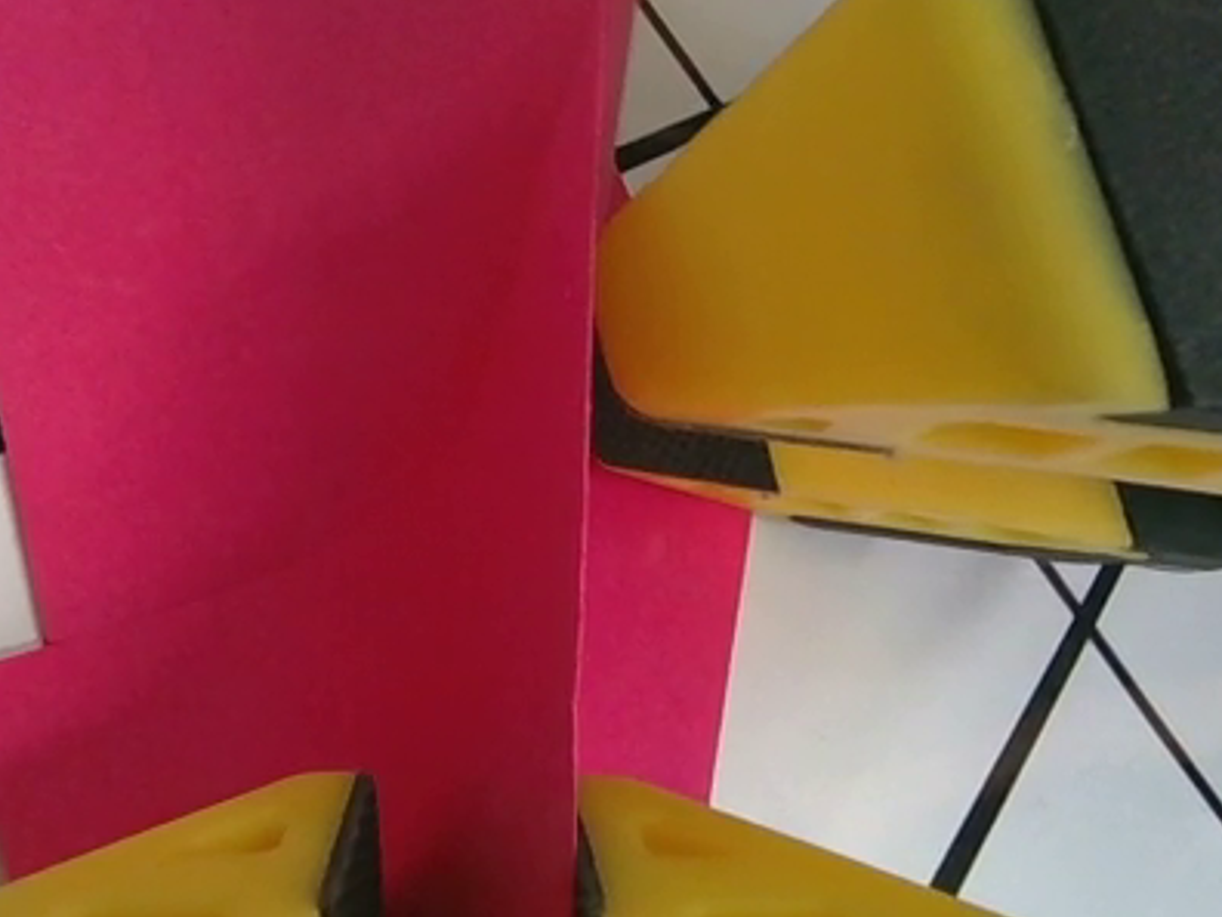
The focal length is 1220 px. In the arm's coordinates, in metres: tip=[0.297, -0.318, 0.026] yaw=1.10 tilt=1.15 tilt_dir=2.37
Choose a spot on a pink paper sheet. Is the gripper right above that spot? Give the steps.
Pink paper sheet: at (273, 131)
Where the gripper would land: (466, 831)
Error right in the image ~ -0.017 m
Error up in the image ~ 0.080 m
Image right, in the arm's axes = (cos(yaw), sin(yaw)) = (cos(1.10), sin(1.10)) = (0.454, 0.891)
Image up, in the arm's axes = (-sin(yaw), cos(yaw)) = (-0.891, 0.454)
Move = error right * image right + error up * image up = -0.017 * (0.454, 0.891) + 0.080 * (-0.891, 0.454) = (-0.079, 0.021) m
Goal = tip + move = (0.297, -0.318) + (-0.079, 0.021) = (0.218, -0.297) m
Distance to move = sqrt((-0.079)**2 + 0.021**2) = 0.082 m
Lined up (within 0.02 m)? 0.082 >= 0.02, so no
